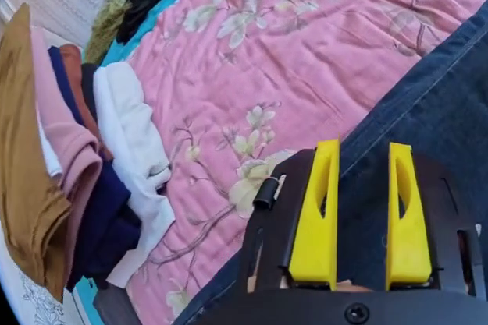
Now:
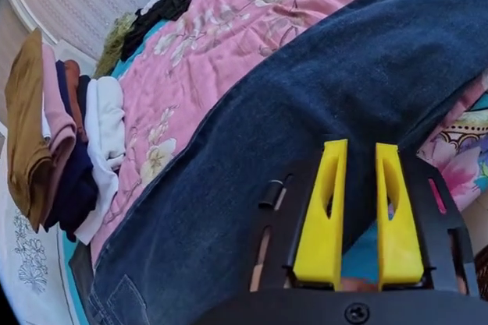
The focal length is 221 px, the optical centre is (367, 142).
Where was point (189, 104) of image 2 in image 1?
[302, 102]
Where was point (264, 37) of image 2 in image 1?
[391, 30]
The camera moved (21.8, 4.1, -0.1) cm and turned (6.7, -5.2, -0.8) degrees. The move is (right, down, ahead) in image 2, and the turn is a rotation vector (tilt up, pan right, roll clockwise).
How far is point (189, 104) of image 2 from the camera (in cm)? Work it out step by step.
Same point in image 1: (302, 102)
Lens distortion: too large to triangulate
Depth by eye ≈ 27.1 cm
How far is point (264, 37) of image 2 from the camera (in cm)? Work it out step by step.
Same point in image 1: (391, 30)
Lens distortion: too large to triangulate
Depth by eye ≈ 29.4 cm
